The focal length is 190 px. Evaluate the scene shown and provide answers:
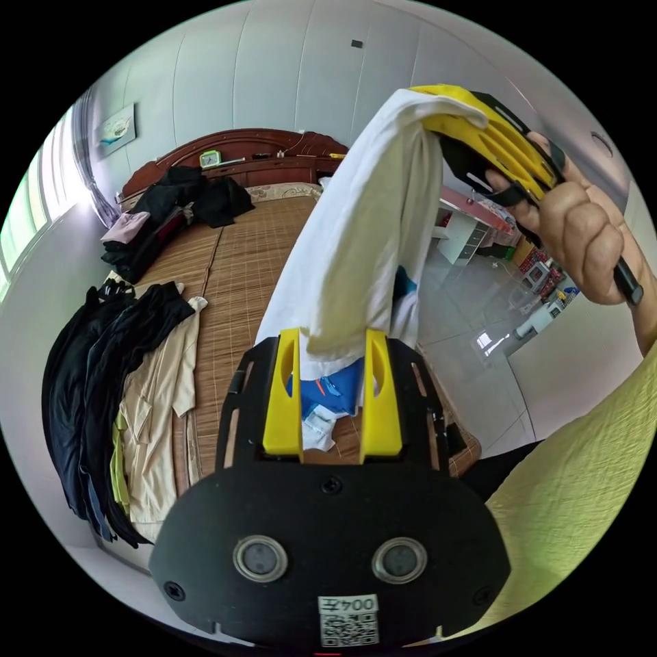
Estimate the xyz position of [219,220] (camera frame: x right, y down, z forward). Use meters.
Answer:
(-0.840, -0.857, 1.143)

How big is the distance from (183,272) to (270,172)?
1.355 m

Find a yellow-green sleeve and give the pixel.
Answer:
(582, 472)

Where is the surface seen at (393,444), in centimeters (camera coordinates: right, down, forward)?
(2.3, 4.0, 6.2)

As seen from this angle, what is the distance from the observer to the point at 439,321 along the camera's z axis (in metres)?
1.653

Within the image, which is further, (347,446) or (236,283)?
(236,283)

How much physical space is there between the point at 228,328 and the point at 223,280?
311 mm

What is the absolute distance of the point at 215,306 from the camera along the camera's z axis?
0.735 m

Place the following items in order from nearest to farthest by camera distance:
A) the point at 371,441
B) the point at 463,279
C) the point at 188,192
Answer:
the point at 371,441 → the point at 188,192 → the point at 463,279

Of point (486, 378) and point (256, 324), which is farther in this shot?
point (486, 378)

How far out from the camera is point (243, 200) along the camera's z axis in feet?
4.188

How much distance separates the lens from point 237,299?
0.768 m

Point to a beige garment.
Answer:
[154, 404]

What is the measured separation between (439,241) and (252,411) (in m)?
3.202

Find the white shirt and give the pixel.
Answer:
(366, 246)

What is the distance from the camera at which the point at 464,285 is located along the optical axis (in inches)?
81.89

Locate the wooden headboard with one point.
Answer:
(233,147)

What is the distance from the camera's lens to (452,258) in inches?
91.08

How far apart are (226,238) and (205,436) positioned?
3.756 feet

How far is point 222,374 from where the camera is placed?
0.577 metres

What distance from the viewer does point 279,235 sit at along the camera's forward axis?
1097 millimetres
